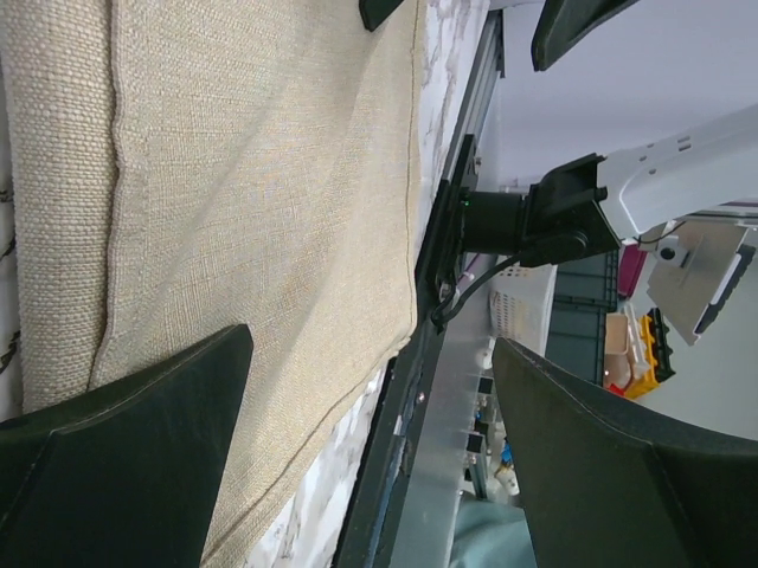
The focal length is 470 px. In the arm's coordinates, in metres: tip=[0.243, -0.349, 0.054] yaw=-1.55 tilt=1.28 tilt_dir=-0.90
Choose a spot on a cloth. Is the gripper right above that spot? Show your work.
Cloth: at (254, 123)
Going straight down, the gripper lands at: (252, 332)
Gap right in the picture ≈ 0.008 m
Gap up in the picture ≈ 0.071 m
Picture right, in the arm's axes = (cos(yaw), sin(yaw)) = (cos(-1.55), sin(-1.55)) = (0.021, -1.000)
Picture up, in the arm's axes = (-sin(yaw), cos(yaw)) = (1.000, 0.021)
Move = gap right × picture right + gap up × picture up = 0.008 × (0.021, -1.000) + 0.071 × (1.000, 0.021) = (0.071, -0.007) m
New position = tip + move = (0.243, -0.349) + (0.071, -0.007) = (0.314, -0.356) m
Length of the move = √(0.071² + (-0.007)²) = 0.071 m
Lined up (within 0.02 m)? 0.071 ≥ 0.02, so no
